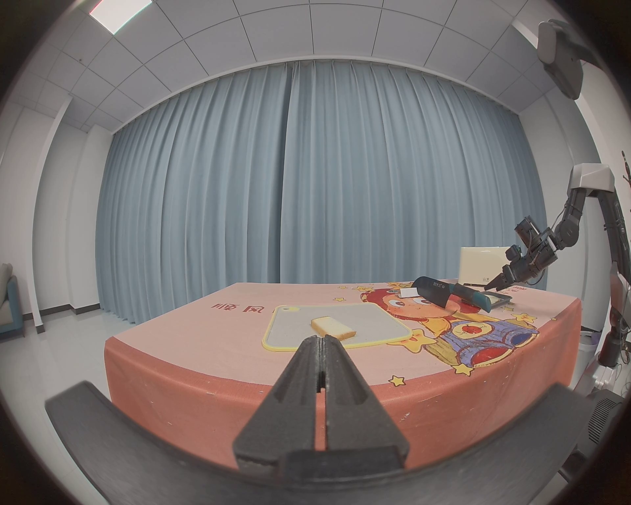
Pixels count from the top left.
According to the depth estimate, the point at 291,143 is 3.9 ft from the camera.
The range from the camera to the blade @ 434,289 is 1.3 ft.
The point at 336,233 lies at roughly 4.0 ft from the camera.
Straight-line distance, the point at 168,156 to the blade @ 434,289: 7.5 ft.
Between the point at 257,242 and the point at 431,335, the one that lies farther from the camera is the point at 257,242.
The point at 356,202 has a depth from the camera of 3.9 ft.
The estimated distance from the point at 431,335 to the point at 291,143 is 4.7 ft.
